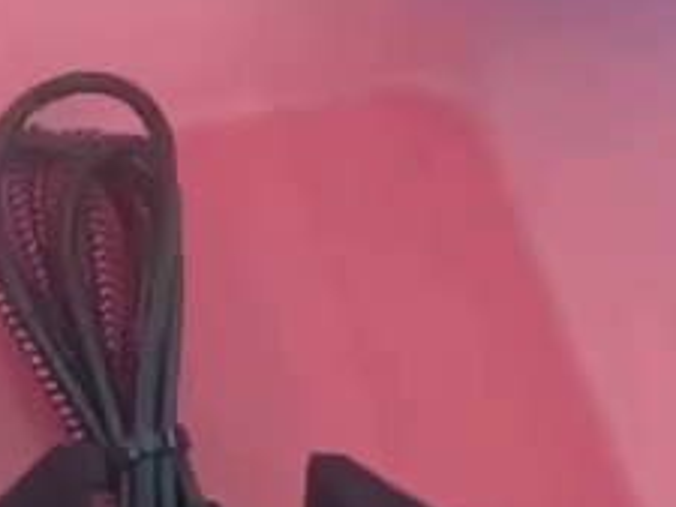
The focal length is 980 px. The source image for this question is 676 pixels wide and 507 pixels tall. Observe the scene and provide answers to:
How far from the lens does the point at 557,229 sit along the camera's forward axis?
201 millimetres

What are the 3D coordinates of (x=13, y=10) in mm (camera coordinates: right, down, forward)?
(-48, -36, 143)

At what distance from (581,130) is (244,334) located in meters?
0.071

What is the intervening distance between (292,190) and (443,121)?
1.46 inches

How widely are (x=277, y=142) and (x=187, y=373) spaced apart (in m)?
0.051

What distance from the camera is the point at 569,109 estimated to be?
0.639ft

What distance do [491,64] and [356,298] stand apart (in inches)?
2.12

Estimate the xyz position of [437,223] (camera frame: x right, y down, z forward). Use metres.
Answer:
(0.018, -0.005, 0.203)

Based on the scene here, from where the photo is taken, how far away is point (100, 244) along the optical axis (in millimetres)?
143

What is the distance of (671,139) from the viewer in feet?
0.580

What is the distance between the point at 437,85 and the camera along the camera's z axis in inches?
8.24

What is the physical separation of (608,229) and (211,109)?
7.5 cm

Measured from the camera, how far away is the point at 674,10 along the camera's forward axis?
6.80 inches

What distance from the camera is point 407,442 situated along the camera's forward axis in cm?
18.2

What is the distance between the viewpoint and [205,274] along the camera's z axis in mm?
181

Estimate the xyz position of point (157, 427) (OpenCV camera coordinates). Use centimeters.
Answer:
(-2.4, 2.3, 12.6)

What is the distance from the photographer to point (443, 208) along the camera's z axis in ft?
0.672
